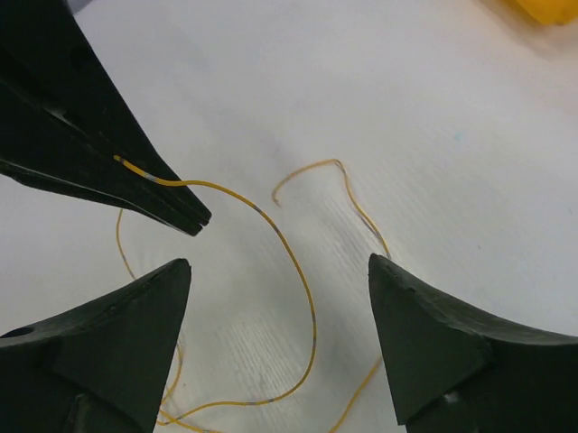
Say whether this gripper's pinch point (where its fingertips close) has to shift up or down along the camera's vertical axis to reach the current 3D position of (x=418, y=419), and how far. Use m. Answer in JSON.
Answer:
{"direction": "down", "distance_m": 0.034}

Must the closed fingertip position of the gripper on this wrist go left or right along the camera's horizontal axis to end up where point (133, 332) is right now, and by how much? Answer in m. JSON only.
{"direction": "left", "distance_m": 0.038}

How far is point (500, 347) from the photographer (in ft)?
0.187

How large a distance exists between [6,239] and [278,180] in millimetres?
297

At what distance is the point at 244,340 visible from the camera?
23.0 centimetres

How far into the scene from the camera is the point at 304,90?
0.299m

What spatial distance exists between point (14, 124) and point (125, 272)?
21.6 cm

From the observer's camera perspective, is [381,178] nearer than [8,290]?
Yes

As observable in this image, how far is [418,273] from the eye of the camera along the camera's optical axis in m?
0.210

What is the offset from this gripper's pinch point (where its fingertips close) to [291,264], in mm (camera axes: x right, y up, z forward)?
(5, -11, 91)

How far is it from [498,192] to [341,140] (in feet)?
0.364

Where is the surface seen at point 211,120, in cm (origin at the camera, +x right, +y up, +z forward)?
(-7.2, 9.0, 32.3)

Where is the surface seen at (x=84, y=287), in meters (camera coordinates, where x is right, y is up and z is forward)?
(-0.173, -0.057, 0.296)

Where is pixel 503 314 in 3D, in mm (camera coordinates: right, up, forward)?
(113, -51, 187)

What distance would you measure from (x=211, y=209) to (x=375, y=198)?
0.415 feet

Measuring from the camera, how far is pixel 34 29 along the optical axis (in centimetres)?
8.5

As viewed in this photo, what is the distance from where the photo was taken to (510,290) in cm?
19.0

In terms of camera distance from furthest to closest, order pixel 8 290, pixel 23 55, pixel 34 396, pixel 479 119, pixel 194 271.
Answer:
pixel 8 290, pixel 194 271, pixel 479 119, pixel 23 55, pixel 34 396

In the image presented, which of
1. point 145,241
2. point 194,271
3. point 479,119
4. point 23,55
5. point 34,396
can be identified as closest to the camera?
point 34,396

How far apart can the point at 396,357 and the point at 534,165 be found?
0.167 m

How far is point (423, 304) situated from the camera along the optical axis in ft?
0.301

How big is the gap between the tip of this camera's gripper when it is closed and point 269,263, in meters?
0.098

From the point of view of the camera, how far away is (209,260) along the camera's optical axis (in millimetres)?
264

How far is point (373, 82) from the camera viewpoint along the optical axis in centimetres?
27.8

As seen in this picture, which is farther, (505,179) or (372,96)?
(372,96)
